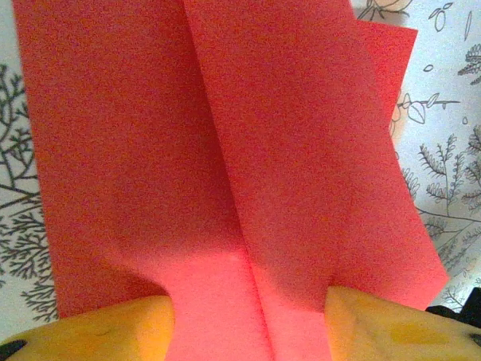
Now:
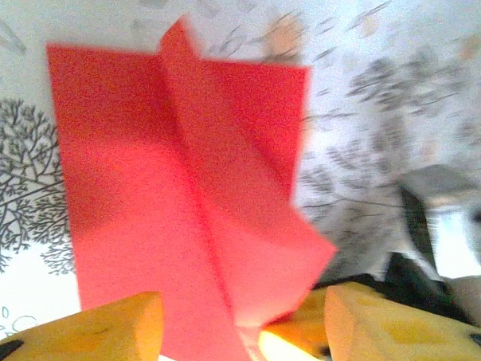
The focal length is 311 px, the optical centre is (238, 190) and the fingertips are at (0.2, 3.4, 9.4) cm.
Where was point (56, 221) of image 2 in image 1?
[46, 247]
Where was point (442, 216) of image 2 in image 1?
out of view
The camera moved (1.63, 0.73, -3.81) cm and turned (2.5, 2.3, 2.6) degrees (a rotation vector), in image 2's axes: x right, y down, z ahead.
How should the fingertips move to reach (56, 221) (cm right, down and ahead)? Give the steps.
Match in image 1: (46, 247)
Lens distortion: small
With the camera's turn undone = (46, 247) rotated by (-2.5, -2.3, -2.6) degrees = (30, 272)
Shift in y = 272 − 221 = 51 px
Pixels from centre = 272 − 190 = 82 px
Depth = (focal length × move down − pixels from centre × move ahead) ÷ shift = (311 × 0.73 − 82 × (-3.81)) ÷ 51 = (227.03 − (-312.42)) ÷ 51 = 539.45 ÷ 51 = 10.6 cm
Right of the camera = (x − centre x) × depth ÷ focal length = (56 − 238) × 10.6 ÷ 311 = -6.2 cm
Down from the camera = (y − centre y) × depth ÷ focal length = (221 − 190) × 10.6 ÷ 311 = 1.1 cm
From the fingertips = (right, down, depth) − fingertips = (-6.2, 1.1, 10.6) − (0.2, 3.4, 9.4) = (-6.4, -2.3, 1.2) cm
Would closing now pinch that exact spot? no
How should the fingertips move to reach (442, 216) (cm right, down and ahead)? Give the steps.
Match in image 1: out of view, so can't triangulate
Depth by eye ≈ 12.5 cm
Right of the camera = (x − centre x) × depth ÷ focal length = (442 − 238) × 12.5 ÷ 311 = 8.2 cm
Down from the camera = (y − centre y) × depth ÷ focal length = (216 − 190) × 12.5 ÷ 311 = 1.0 cm
From the fingertips = (right, down, depth) − fingertips = (8.2, 1.0, 12.5) − (0.2, 3.4, 9.4) = (8.0, -2.4, 3.1) cm
Would closing now pinch that exact spot? no
